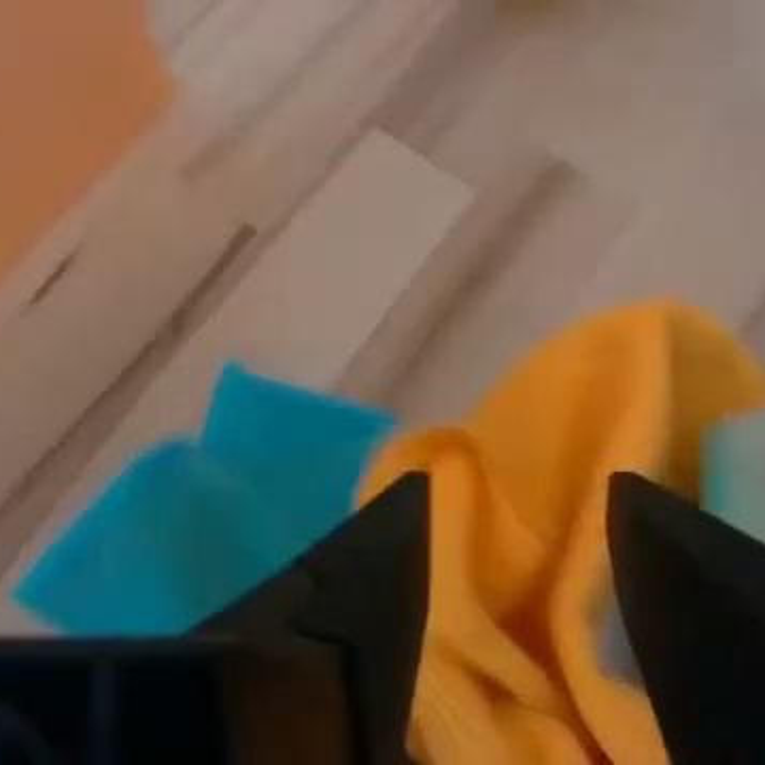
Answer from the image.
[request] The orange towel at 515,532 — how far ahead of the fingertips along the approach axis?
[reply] The forward distance from the fingertips along the gripper's pointing direction to the orange towel at 515,532 is 47 mm.
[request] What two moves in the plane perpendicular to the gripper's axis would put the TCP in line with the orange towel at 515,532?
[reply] To center the orange towel at 515,532 on the tool axis, the gripper moves 1 mm to the right and 33 mm down.
